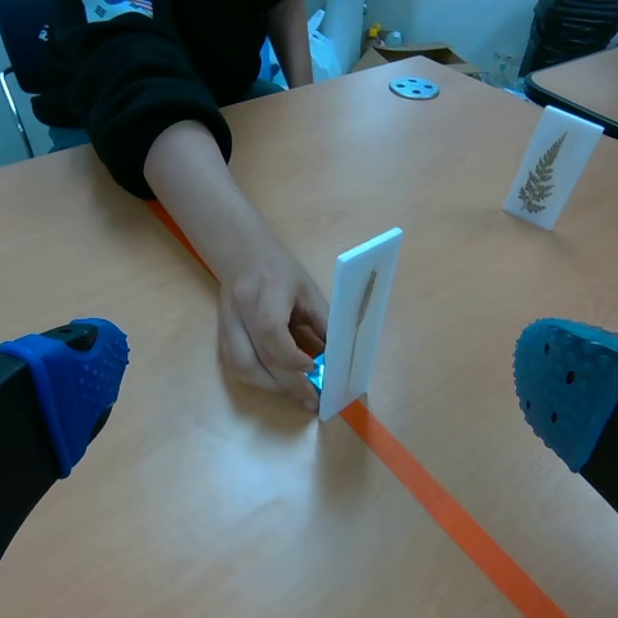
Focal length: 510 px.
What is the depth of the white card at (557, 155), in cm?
49.2
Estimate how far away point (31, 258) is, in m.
0.472
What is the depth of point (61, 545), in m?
0.297
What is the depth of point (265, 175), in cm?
58.6
